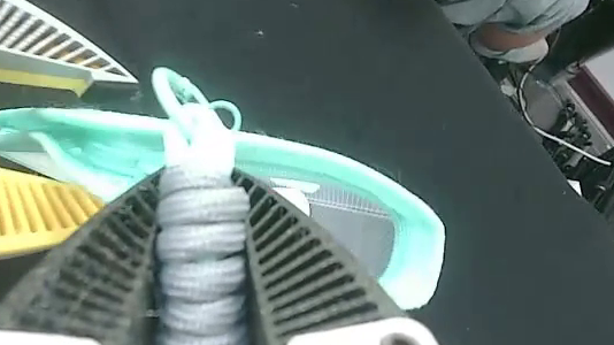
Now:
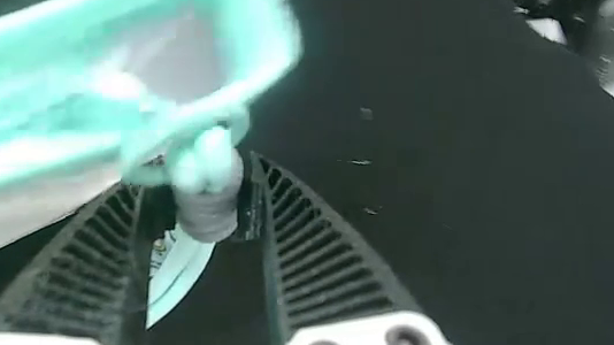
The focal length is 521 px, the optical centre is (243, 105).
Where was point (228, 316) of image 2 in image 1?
hidden
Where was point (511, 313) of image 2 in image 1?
out of view
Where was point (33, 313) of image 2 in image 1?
on the gripper
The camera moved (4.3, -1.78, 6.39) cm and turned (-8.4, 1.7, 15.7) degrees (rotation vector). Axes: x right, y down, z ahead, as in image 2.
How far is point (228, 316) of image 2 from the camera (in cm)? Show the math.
Same point in image 1: hidden, so can't triangulate
Depth ≈ 28.0 cm
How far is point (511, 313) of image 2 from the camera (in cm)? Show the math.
Same point in image 1: out of view, so can't triangulate
Depth ≈ 32.4 cm
